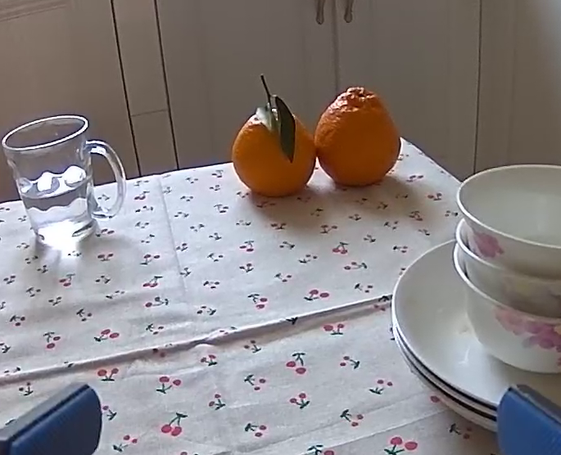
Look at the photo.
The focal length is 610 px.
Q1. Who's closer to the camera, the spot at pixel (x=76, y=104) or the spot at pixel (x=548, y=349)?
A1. The spot at pixel (x=548, y=349)

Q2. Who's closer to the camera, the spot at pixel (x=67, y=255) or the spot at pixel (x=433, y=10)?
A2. The spot at pixel (x=67, y=255)

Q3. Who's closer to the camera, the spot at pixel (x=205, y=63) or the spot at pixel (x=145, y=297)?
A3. The spot at pixel (x=145, y=297)

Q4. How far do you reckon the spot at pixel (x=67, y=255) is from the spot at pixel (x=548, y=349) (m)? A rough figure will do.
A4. ~0.40 m

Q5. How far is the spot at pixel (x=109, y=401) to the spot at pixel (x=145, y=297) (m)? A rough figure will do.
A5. ~0.11 m

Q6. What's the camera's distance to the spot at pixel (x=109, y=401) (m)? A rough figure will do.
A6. ~0.35 m

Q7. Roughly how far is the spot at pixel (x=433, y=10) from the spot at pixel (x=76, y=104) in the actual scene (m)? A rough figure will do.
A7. ~0.83 m

